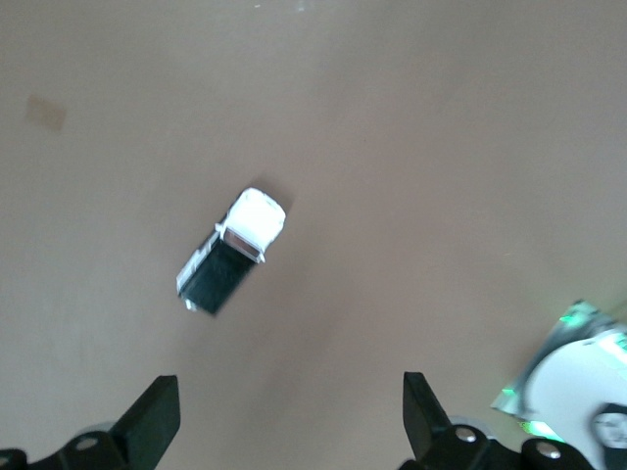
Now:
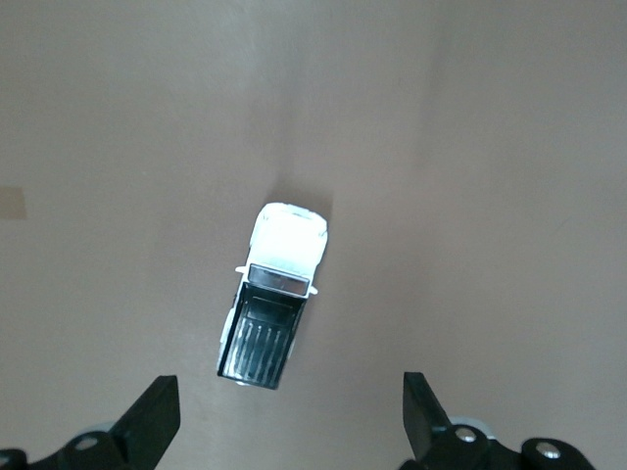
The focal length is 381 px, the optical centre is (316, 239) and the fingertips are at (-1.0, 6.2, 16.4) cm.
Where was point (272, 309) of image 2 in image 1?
[232, 262]
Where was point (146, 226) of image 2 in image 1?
[153, 172]
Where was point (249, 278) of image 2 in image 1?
[223, 237]
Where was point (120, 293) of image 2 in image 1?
[115, 215]
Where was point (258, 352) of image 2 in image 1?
[212, 287]
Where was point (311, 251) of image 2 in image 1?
[269, 231]
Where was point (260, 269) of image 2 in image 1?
[231, 233]
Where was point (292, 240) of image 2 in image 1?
[259, 220]
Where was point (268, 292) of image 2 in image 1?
[233, 250]
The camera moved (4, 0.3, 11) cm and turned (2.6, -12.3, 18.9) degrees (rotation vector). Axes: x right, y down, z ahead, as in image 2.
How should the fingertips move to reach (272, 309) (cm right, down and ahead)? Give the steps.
Match in image 1: (232, 262)
Lens distortion: small
With the camera's turn undone = (232, 262) rotated by (-2.6, 12.3, -18.9) degrees = (328, 291)
Parallax in x = 328 - 272 = 56 px
Pixels from centre = 328 - 316 = 12 px
Depth = (focal length * move right - pixels from centre * move ahead) / parallax = (381 * 4 - 12 * 11) / 56 = (1524 - 132) / 56 = 1392 / 56 = 24.9 cm
Right of the camera = (x - centre x) * depth / focal length = (272 - 316) * 24.9 / 381 = -2.9 cm
Down from the camera = (y - centre y) * depth / focal length = (309 - 239) * 24.9 / 381 = 4.6 cm
Offset = (right, down, depth) - fingertips = (-2.9, 4.6, 24.9) - (-1.0, 6.2, 16.4) = (-1.9, -1.6, 8.5) cm
Between the fingers? no
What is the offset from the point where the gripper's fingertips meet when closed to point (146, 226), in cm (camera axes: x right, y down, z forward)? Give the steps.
Match in image 1: (153, 172)
Lens distortion: small
With the camera's turn undone = (153, 172) rotated by (-2.6, 12.3, -18.9) degrees = (233, 233)
Parallax in x = 233 - 146 = 87 px
Pixels from centre = 233 - 316 = -83 px
Depth = (focal length * move right - pixels from centre * move ahead) / parallax = (381 * 4 - (-83) * 11) / 87 = (1524 - (-913)) / 87 = 2437 / 87 = 28.0 cm
Right of the camera = (x - centre x) * depth / focal length = (146 - 316) * 28.0 / 381 = -12.5 cm
Down from the camera = (y - centre y) * depth / focal length = (226 - 239) * 28.0 / 381 = -1.0 cm
Offset = (right, down, depth) - fingertips = (-12.5, -1.0, 28.0) - (-1.0, 6.2, 16.4) = (-11.5, -7.2, 11.6) cm
Between the fingers? no
